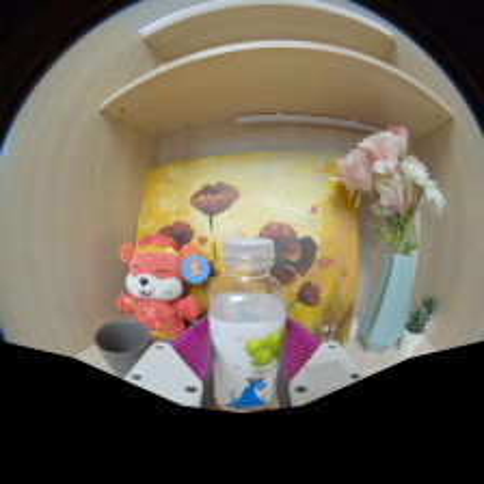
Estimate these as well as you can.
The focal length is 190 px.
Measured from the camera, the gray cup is 22 cm away.
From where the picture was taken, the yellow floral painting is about 35 cm away.
